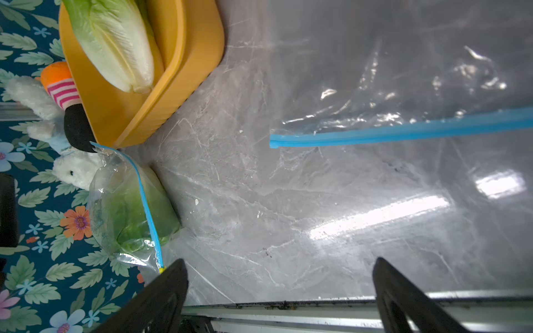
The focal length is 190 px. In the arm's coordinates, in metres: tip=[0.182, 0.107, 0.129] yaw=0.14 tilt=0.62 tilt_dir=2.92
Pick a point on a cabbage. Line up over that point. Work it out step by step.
Cabbage: at (108, 22)
Going straight down, the gripper lands at: (342, 188)
Error right in the image ≈ -0.271 m
Error up in the image ≈ 0.167 m
Image right, in the arm's axes = (cos(yaw), sin(yaw)) = (cos(0.14), sin(0.14)) = (0.990, 0.140)
Image up, in the arm's axes = (-sin(yaw), cos(yaw)) = (-0.140, 0.990)
Move = error right × image right + error up × image up = -0.271 × (0.990, 0.140) + 0.167 × (-0.140, 0.990) = (-0.292, 0.127) m
Goal = tip + move = (0.182, 0.107) + (-0.292, 0.127) = (-0.110, 0.234) m
Distance to move = √((-0.292)² + 0.127²) = 0.318 m
Lined up already (within 0.02 m)? 0.318 ≥ 0.02, so no
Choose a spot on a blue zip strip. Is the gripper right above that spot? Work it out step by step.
Blue zip strip: at (434, 130)
Going straight down, the gripper lands at: (342, 188)
Error right in the image ≈ 0.064 m
Error up in the image ≈ 0.060 m
Image right, in the arm's axes = (cos(yaw), sin(yaw)) = (cos(0.14), sin(0.14)) = (0.990, 0.140)
Image up, in the arm's axes = (-sin(yaw), cos(yaw)) = (-0.140, 0.990)
Move = error right × image right + error up × image up = 0.064 × (0.990, 0.140) + 0.060 × (-0.140, 0.990) = (0.055, 0.068) m
Goal = tip + move = (0.182, 0.107) + (0.055, 0.068) = (0.237, 0.175) m
Distance to move = √(0.055² + 0.068²) = 0.087 m
Lined up (within 0.02 m)? 0.087 ≥ 0.02, so no
